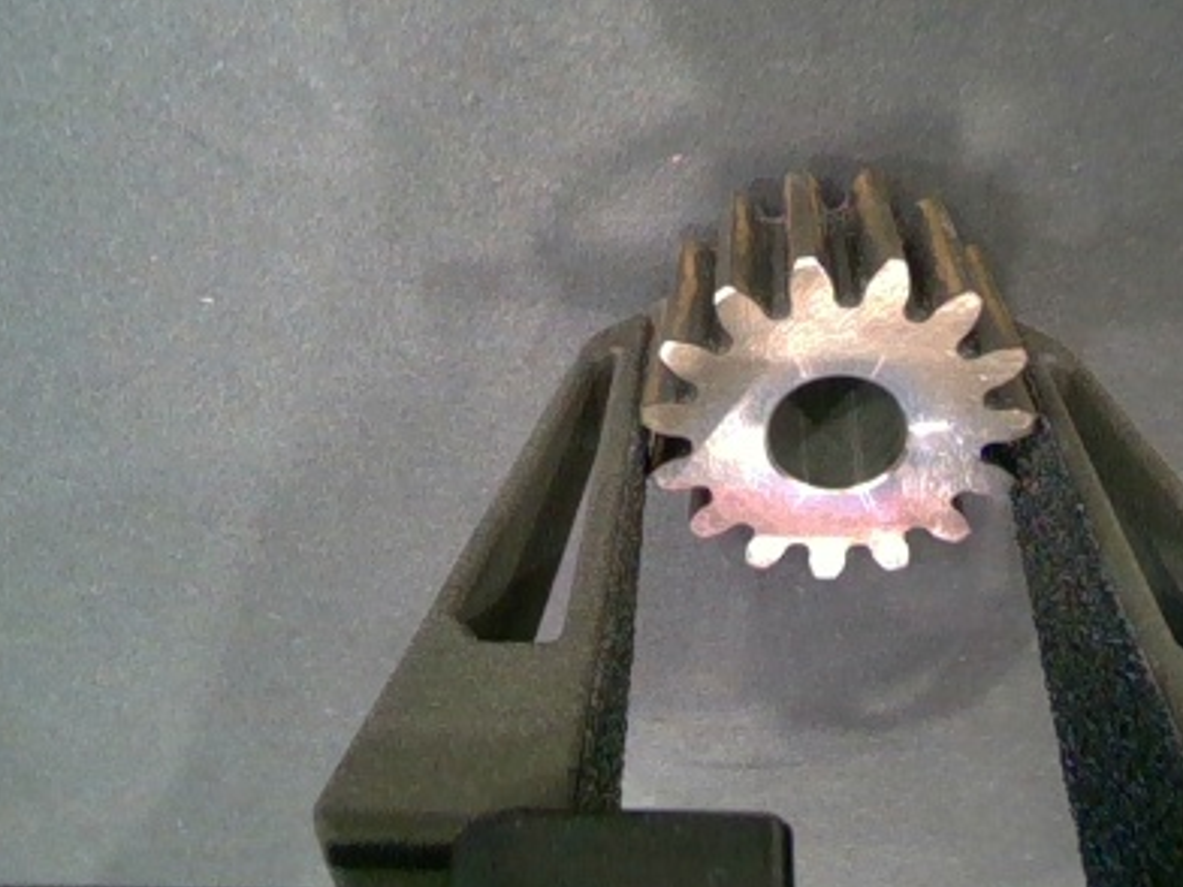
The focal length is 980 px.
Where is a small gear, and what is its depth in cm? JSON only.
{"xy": [837, 393], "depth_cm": 11.2}
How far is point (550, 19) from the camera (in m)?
0.112
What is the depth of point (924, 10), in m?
0.110
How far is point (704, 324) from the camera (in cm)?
10.7
